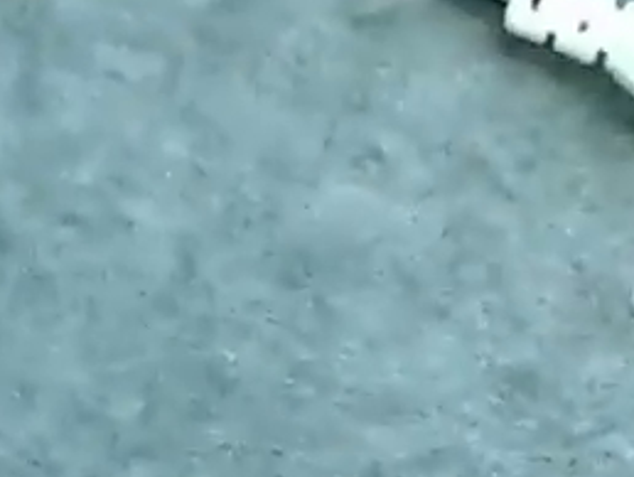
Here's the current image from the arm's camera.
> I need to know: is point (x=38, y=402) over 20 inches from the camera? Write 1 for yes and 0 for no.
0
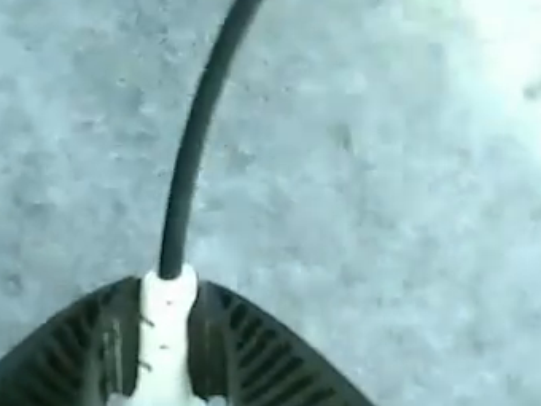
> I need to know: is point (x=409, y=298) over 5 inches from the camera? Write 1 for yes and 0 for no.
1
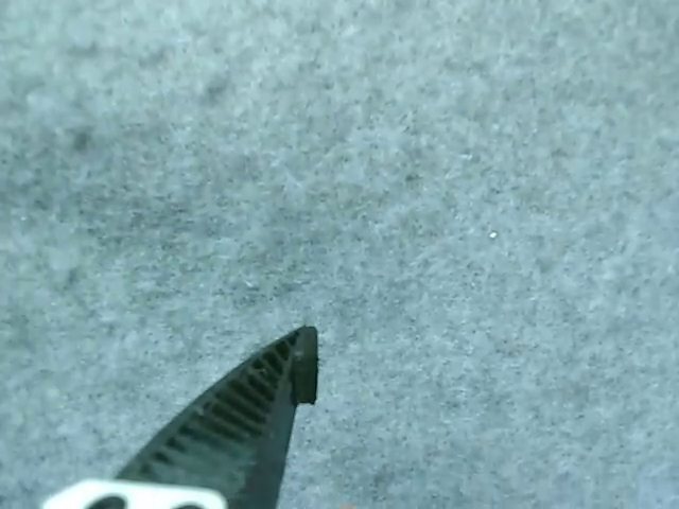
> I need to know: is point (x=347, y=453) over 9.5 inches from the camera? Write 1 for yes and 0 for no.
0
